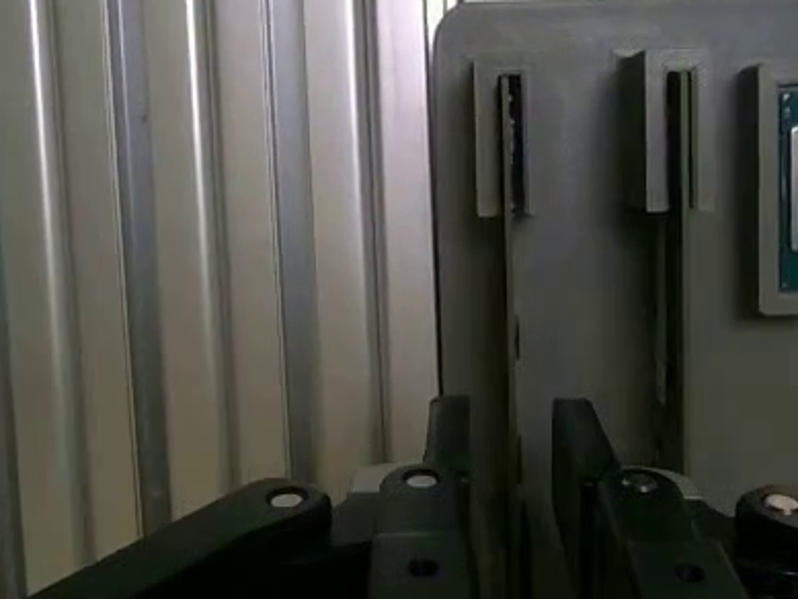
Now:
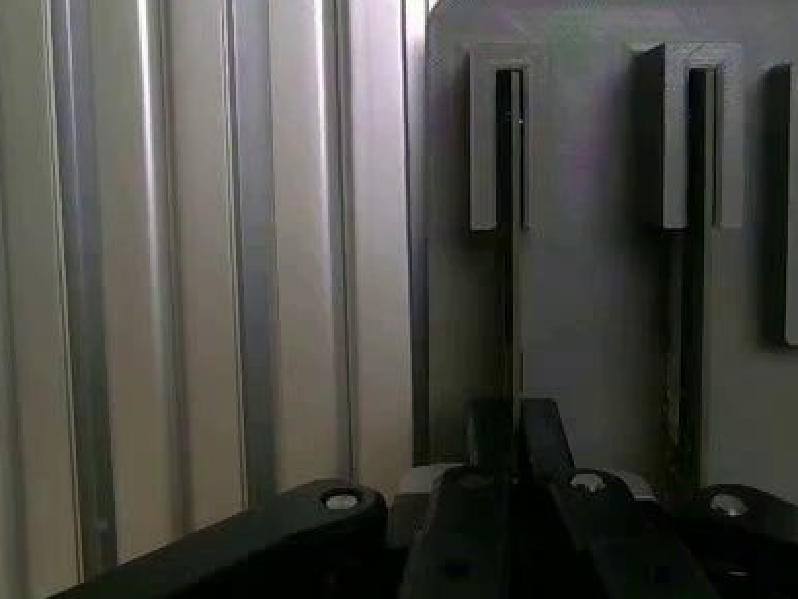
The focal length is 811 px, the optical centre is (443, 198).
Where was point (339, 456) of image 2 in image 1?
[372, 418]
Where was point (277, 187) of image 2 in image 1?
[314, 181]
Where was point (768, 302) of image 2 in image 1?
[748, 276]
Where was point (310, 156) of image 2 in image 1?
[343, 153]
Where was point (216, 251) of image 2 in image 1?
[260, 238]
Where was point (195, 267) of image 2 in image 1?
[242, 253]
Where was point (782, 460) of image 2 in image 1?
[762, 415]
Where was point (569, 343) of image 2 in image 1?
[574, 315]
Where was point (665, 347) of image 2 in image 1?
[659, 317]
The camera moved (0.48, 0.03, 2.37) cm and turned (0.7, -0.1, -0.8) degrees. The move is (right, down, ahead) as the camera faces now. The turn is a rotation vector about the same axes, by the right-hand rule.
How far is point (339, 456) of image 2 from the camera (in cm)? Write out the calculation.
Same point in image 1: (372, 418)
Lens distortion: small
With the camera's turn undone = (372, 418) rotated by (-0.7, 0.1, 0.8) degrees = (370, 428)
Shift in x = 370 - 339 = 31 px
Pixels from centre = 370 - 443 = -73 px
Depth = (focal length * move right - pixels from centre * move ahead) / shift = (811 * 0.48 - (-73) * 2.37) / 31 = (389.28 - (-173.01)) / 31 = 562.29 / 31 = 18.1 cm
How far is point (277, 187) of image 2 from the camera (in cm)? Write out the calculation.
Same point in image 1: (314, 181)
Lens distortion: small
With the camera's turn undone = (314, 181) rotated by (-0.7, 0.1, 0.8) degrees = (316, 189)
Shift in x = 316 - 277 = 39 px
Pixels from centre = 316 - 443 = -127 px
Depth = (focal length * move right - pixels from centre * move ahead) / shift = (811 * 0.48 - (-127) * 2.37) / 39 = (389.28 - (-300.99)) / 39 = 690.27 / 39 = 17.7 cm
